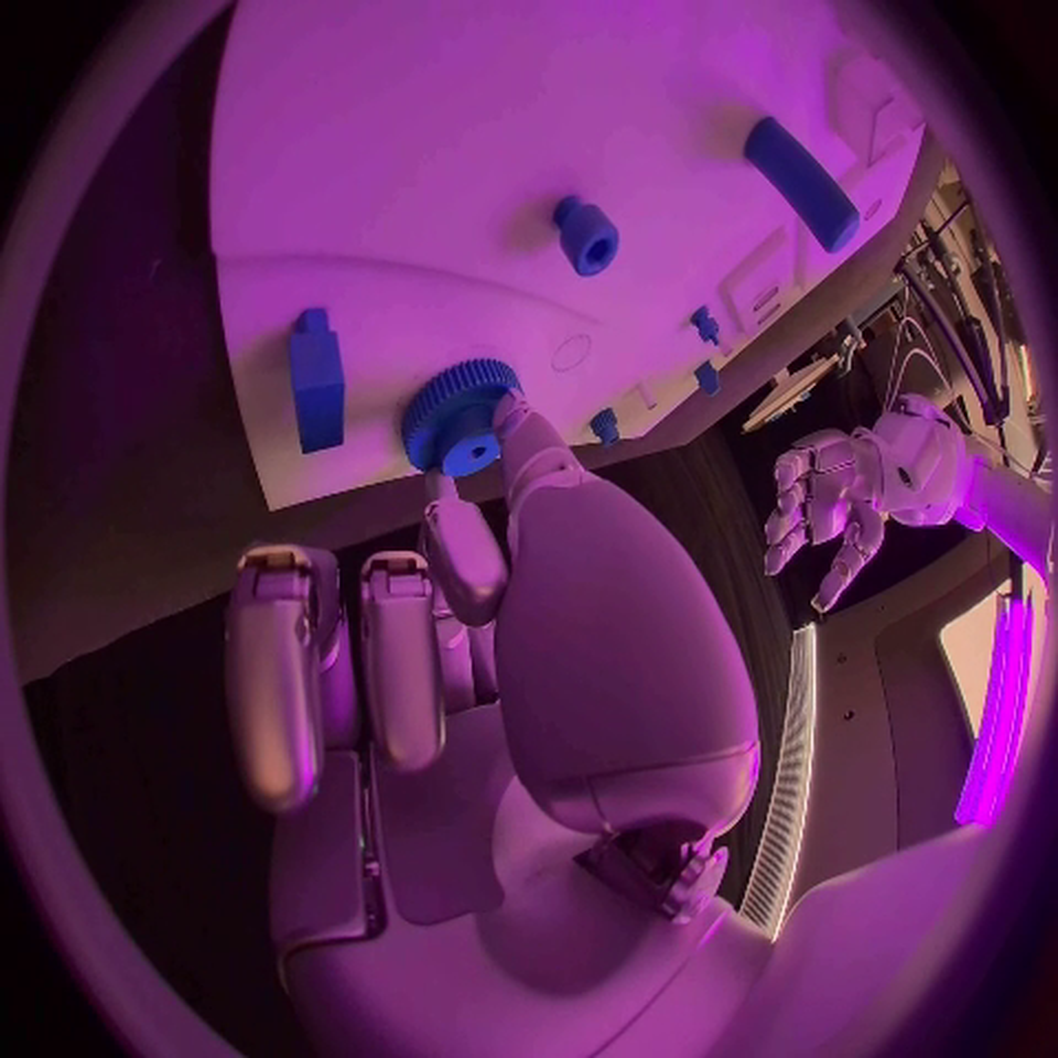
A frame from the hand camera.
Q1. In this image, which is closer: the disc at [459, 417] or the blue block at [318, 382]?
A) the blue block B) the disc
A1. A

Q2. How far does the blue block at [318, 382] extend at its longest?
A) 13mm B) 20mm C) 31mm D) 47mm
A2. C

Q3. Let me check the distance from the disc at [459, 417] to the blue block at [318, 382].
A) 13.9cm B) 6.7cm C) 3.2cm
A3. B

